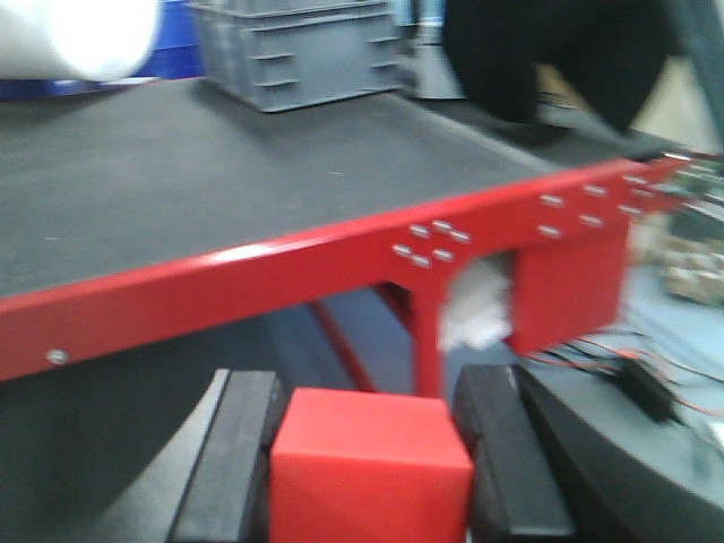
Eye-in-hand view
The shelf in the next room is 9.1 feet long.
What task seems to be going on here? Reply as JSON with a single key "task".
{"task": "holding a block in the gripper beside a table"}

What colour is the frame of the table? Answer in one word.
Red

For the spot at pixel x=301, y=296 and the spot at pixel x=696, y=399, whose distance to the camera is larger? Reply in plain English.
The spot at pixel x=696, y=399, by depth.

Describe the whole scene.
A gripper with dark fingers holds a red block in front of a table with a red metal frame and a dark top. A grey plastic crate, something blue and a large white rounded object are on or behind the table. Some wires and a small black object lie on the floor to the right.

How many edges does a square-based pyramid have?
Eight edges

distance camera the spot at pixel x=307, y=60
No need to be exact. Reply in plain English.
I'd say 135 centimeters.

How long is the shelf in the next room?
The shelf in the next room is 9.1 feet long.

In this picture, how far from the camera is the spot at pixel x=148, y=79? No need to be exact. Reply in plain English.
It's 190 centimeters away.

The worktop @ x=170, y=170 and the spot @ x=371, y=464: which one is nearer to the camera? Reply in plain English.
The spot @ x=371, y=464, it seems.

